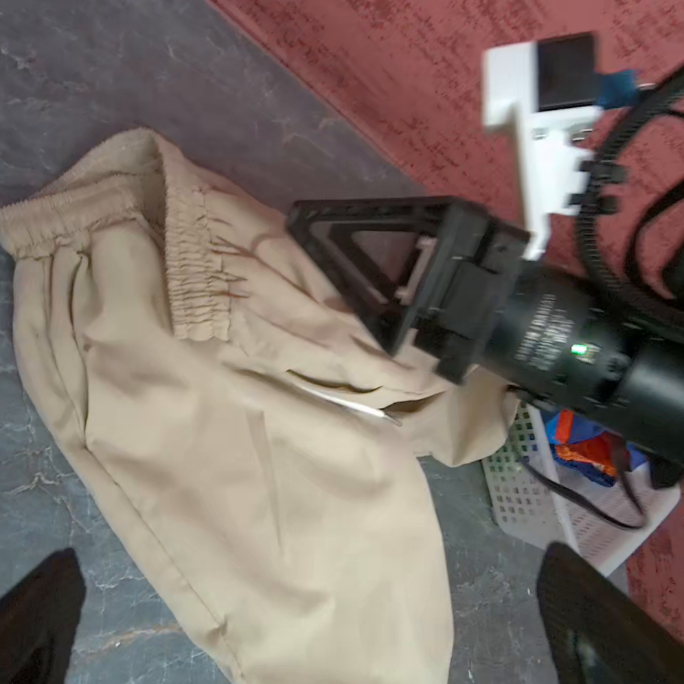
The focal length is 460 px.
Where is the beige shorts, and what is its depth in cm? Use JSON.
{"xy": [188, 338], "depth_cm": 33.2}
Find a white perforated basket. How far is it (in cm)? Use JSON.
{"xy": [536, 515], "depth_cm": 50.8}
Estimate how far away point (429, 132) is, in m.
0.61
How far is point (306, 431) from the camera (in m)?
0.35
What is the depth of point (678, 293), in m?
0.18
